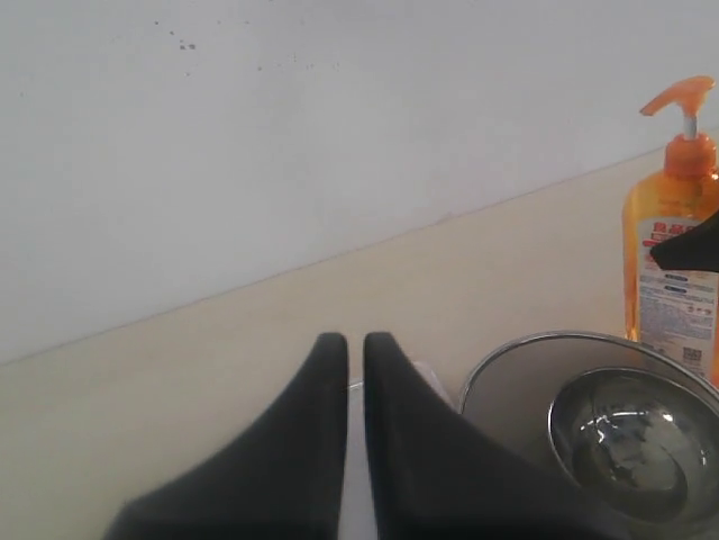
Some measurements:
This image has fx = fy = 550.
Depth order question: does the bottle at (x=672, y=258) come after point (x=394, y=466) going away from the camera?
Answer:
yes
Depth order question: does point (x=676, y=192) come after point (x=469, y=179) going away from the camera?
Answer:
no
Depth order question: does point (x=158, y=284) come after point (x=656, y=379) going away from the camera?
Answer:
yes
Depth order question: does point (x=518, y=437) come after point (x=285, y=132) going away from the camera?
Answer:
no
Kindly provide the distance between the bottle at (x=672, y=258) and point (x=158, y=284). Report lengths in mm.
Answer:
555
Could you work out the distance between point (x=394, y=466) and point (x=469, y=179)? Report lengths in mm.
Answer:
738
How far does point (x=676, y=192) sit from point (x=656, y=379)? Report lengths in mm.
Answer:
154
